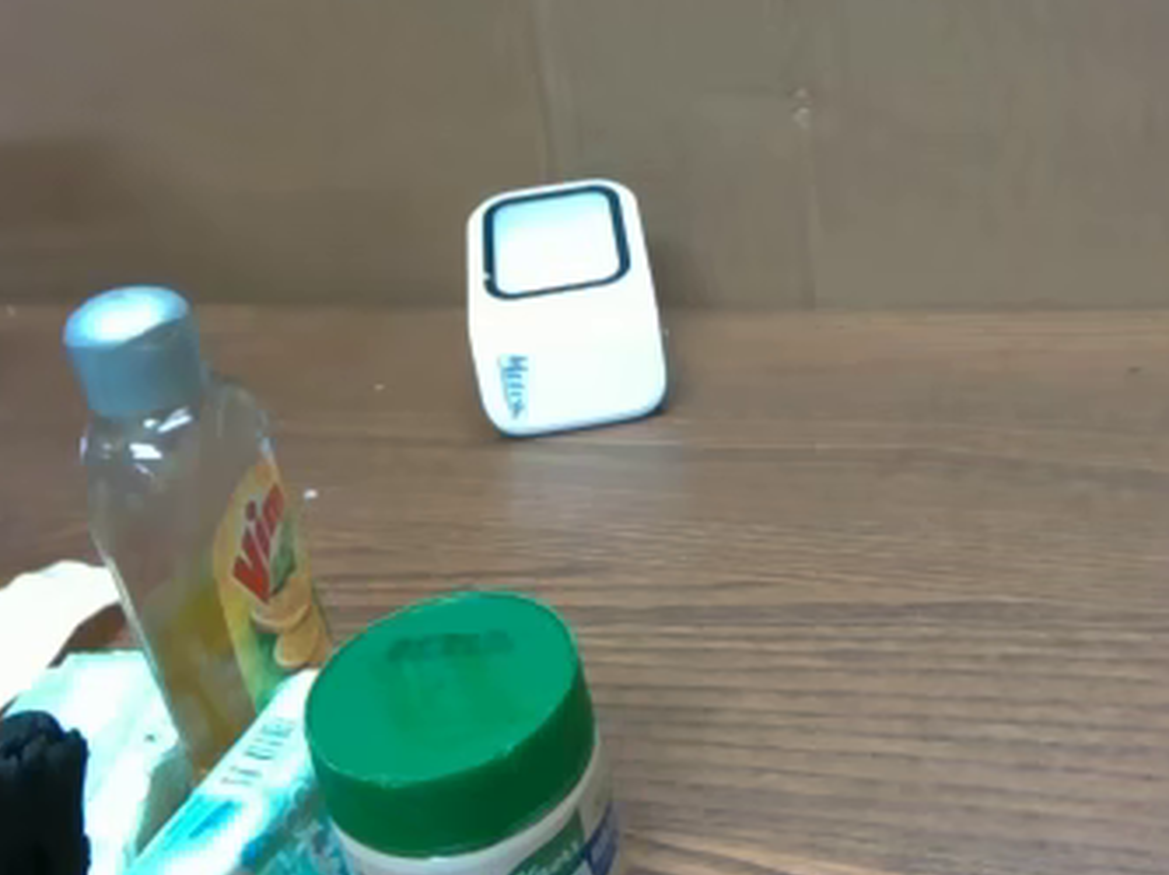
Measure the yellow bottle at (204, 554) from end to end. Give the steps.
Actual size: about 12.4 cm
Edges: (121, 292), (255, 712)
Apparent size = sqrt((255 - 121)^2 + (712 - 292)^2) = 441 px
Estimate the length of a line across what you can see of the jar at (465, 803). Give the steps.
Actual size: about 6.3 cm
Edges: (337, 833), (607, 771)
Apparent size = sqrt((607 - 337)^2 + (833 - 771)^2) = 277 px
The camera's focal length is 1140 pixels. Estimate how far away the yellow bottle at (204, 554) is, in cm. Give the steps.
Distance = focal length * actual size / apparent size = 1140 * 12.4 / 441 = 32.1 cm
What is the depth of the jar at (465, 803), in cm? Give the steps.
Distance = focal length * actual size / apparent size = 1140 * 6.3 / 277 = 25.9 cm
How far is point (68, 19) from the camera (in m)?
0.738
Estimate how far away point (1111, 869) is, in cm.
29.7
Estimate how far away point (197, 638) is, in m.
0.314
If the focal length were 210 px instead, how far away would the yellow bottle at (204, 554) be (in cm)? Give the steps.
Distance = focal length * actual size / apparent size = 210 * 12.4 / 441 = 5.9 cm
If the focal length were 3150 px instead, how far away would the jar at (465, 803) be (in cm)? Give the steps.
Distance = focal length * actual size / apparent size = 3150 * 6.3 / 277 = 71.6 cm
